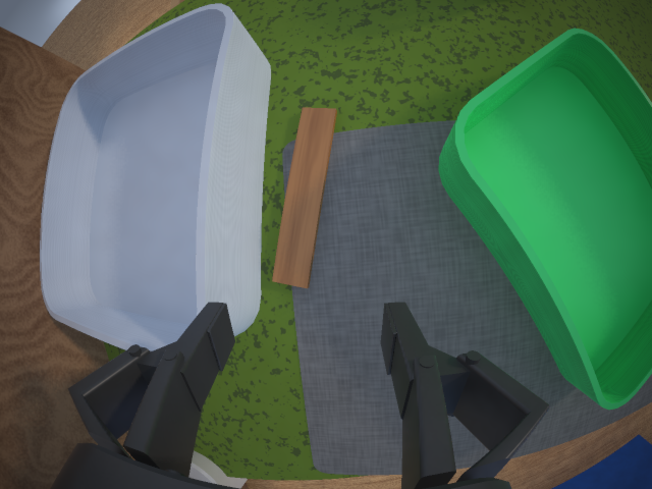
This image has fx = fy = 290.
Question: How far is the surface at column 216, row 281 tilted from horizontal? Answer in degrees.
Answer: 90

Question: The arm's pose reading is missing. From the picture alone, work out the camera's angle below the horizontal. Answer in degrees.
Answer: 78

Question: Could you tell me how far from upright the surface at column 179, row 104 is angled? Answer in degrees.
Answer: 90

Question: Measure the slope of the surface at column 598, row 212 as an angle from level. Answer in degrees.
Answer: 0

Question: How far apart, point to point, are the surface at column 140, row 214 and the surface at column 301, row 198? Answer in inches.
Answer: 6.8

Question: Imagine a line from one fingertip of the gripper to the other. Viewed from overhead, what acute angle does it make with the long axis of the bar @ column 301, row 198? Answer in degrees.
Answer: 80

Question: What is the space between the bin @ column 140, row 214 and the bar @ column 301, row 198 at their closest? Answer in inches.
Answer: 0.5

